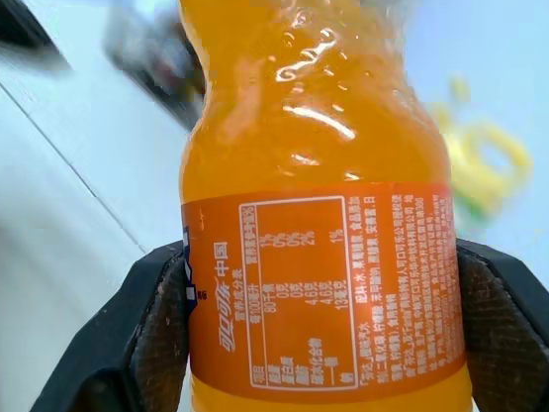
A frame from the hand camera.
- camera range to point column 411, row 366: 6.5 cm.
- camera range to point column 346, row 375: 6.3 cm.
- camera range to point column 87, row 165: 36.3 cm.
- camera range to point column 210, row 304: 7.3 cm.
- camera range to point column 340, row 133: 7.2 cm.
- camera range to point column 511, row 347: 6.5 cm.
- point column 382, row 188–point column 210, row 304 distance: 3.8 cm.
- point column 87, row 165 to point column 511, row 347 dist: 37.3 cm.
